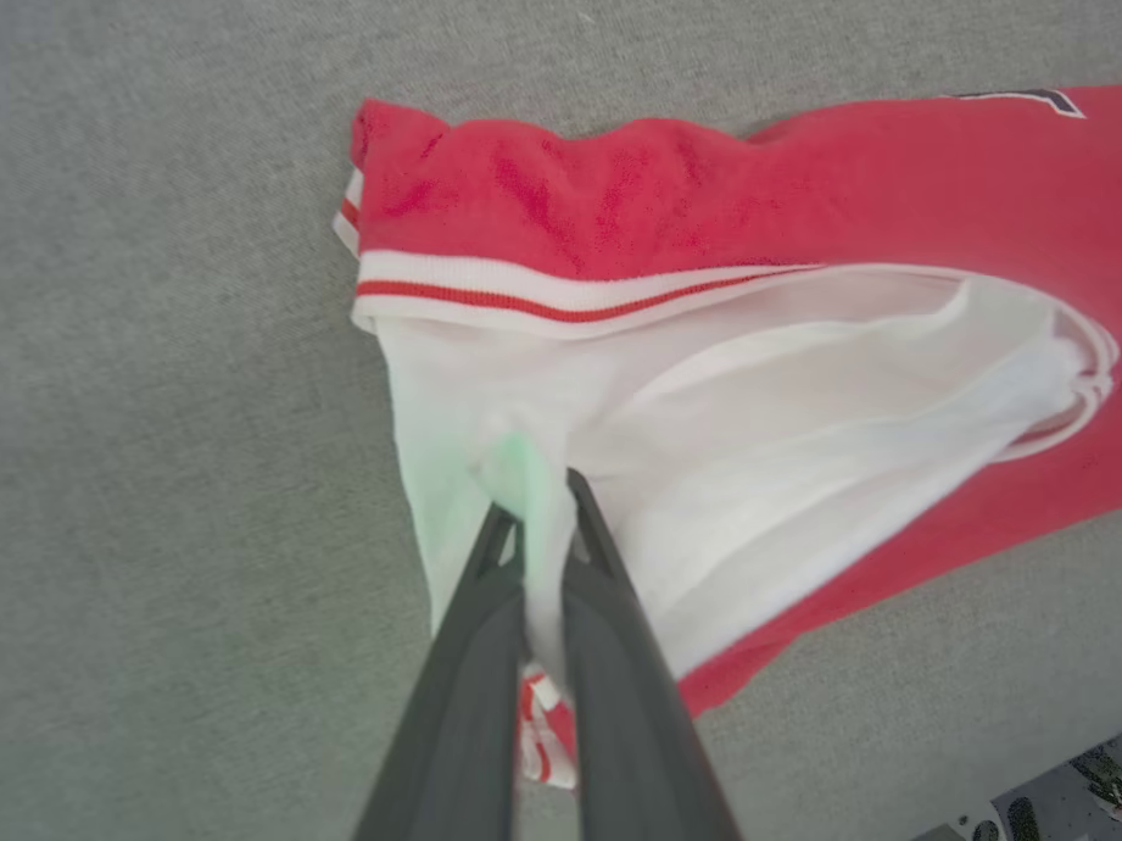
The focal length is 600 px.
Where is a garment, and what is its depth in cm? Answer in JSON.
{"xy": [888, 330], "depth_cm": 15.6}
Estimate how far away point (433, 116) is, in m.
0.151
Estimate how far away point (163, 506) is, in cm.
15.6
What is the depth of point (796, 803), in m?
0.192
